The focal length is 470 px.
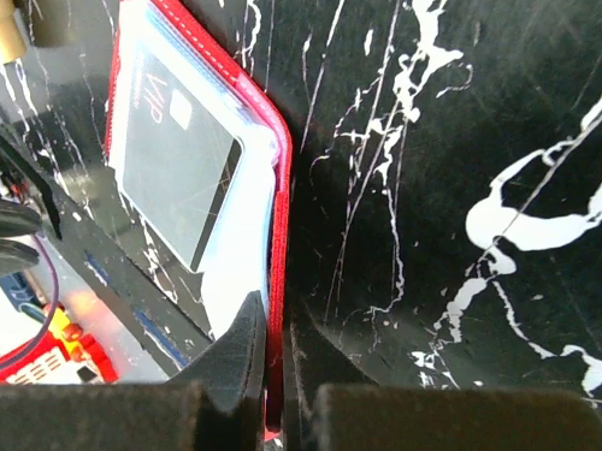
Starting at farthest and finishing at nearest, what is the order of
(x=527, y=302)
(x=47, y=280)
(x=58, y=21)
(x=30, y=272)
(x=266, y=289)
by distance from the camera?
(x=30, y=272)
(x=47, y=280)
(x=58, y=21)
(x=266, y=289)
(x=527, y=302)

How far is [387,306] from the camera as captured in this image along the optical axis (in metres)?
0.147

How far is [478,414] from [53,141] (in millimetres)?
334

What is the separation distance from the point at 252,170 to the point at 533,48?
0.081 m

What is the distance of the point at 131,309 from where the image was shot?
37.6cm

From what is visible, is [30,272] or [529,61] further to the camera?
[30,272]

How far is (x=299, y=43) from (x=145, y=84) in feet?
0.249

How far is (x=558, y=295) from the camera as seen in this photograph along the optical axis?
0.104 meters

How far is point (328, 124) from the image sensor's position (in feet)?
0.418

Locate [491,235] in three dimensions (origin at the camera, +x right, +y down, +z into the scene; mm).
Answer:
(43, 2, 109)

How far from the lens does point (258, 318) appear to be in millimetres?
116

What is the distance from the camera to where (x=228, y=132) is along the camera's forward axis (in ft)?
0.484

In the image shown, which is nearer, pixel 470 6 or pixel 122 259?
pixel 470 6

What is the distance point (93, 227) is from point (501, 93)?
324 mm

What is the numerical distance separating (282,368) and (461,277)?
2.18 inches

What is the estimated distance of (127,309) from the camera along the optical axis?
384 millimetres

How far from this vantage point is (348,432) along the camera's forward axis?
31mm

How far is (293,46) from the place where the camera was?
0.123 meters

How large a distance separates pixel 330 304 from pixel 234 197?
0.168ft

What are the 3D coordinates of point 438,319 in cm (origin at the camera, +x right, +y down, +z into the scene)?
(3.9, 2.6, 13.4)

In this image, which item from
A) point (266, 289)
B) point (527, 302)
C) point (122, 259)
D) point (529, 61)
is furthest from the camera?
point (122, 259)

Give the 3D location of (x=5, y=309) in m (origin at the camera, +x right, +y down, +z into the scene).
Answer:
(-1.581, 0.450, 2.427)

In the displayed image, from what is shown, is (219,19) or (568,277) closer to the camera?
(568,277)
